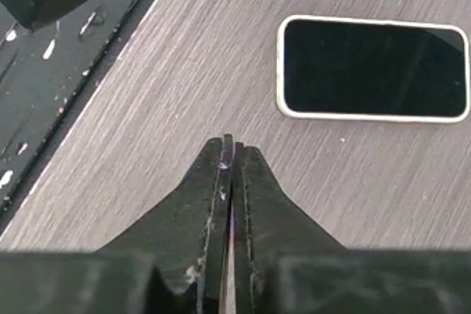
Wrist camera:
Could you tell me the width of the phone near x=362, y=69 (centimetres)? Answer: About 7.5 cm
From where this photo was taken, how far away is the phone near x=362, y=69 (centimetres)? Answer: About 44.7 cm
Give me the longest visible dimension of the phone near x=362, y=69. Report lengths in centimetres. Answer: About 15.1 cm
